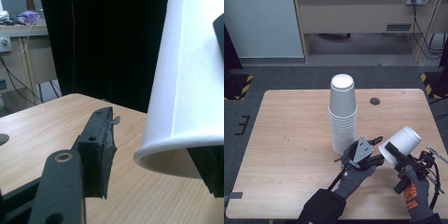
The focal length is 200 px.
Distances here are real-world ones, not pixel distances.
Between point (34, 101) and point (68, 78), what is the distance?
352 millimetres

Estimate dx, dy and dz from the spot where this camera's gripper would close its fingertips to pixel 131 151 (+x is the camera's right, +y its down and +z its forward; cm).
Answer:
(1.0, 5.5, 20.1)

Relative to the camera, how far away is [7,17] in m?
1.571

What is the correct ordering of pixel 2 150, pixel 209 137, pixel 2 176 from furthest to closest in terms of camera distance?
pixel 2 150 > pixel 2 176 > pixel 209 137

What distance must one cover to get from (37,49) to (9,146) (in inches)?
48.99

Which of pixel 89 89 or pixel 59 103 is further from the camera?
pixel 89 89

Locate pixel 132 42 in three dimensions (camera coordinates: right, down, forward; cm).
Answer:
(12.3, -41.8, 120.5)

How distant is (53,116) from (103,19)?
1.059 m

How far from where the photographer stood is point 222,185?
0.237 feet

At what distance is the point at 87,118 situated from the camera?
0.423 metres

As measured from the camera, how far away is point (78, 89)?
1.430 metres

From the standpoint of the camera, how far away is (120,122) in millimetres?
400

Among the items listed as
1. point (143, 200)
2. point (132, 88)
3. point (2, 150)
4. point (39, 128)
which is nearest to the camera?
point (143, 200)

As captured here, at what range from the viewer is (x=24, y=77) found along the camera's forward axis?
1.444m

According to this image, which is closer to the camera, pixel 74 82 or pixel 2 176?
pixel 2 176

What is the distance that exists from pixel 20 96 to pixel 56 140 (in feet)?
4.623

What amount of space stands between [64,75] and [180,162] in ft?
4.376

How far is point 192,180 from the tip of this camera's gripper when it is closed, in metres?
0.182

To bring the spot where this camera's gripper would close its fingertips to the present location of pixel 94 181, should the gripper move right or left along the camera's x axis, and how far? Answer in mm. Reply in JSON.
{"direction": "left", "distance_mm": 27}

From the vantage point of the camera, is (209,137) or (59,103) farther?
(59,103)

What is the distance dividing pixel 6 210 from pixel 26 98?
5.191 feet

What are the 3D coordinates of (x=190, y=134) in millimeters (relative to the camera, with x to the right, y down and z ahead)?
(28, 8, 71)

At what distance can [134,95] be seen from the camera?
1337 mm

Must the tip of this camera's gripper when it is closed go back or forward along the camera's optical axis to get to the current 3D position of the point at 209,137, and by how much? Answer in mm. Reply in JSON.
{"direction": "back", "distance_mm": 45}

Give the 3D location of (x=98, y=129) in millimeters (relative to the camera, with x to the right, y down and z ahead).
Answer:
(-6, 7, 88)

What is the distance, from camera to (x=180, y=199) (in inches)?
8.92

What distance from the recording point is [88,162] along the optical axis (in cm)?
8.0
